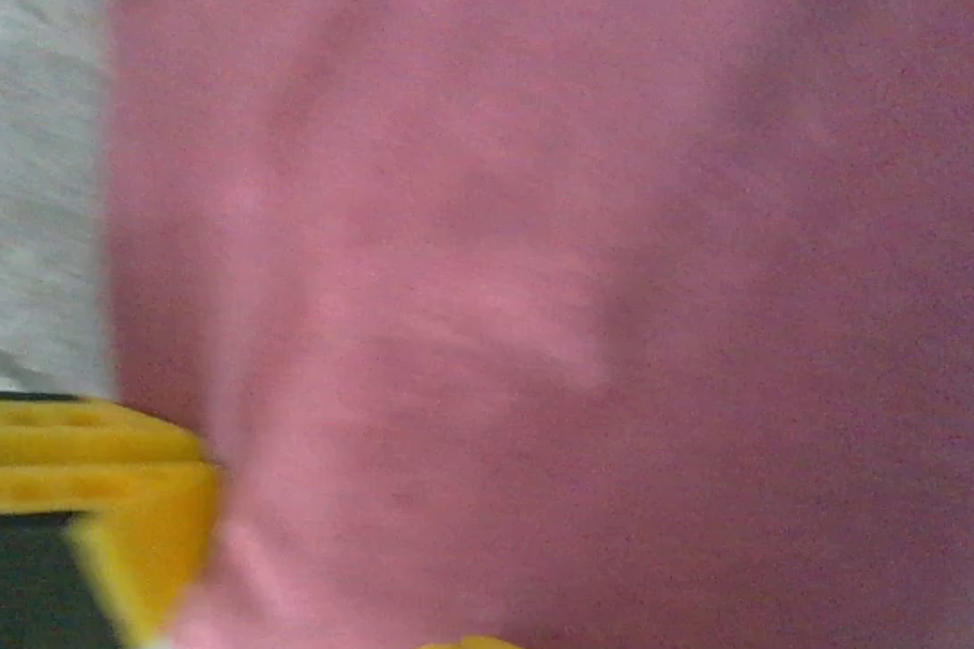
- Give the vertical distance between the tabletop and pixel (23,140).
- Pixel (23,140) is 0mm above the tabletop.
